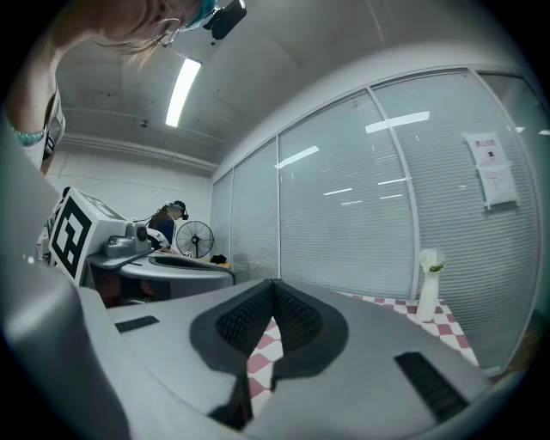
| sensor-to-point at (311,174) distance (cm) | 110 |
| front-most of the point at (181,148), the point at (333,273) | point at (333,273) |
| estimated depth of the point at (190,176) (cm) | 270 |
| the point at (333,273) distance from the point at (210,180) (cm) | 327 |
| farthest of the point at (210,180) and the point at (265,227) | point at (210,180) |
